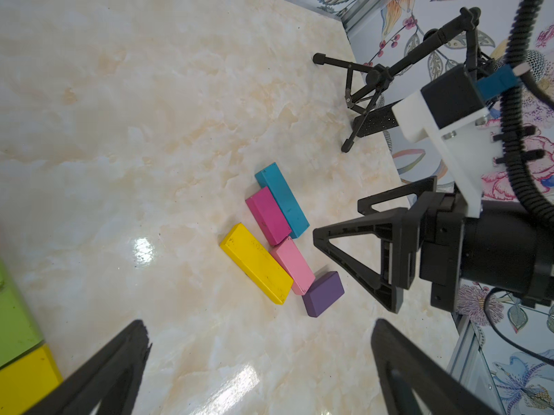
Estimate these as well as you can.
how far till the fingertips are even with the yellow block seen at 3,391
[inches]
0.5 in
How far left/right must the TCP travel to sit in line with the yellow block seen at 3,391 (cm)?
15.0 cm left
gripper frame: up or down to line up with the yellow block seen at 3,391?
down
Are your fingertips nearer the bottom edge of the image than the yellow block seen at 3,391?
no
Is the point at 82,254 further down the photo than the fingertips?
no
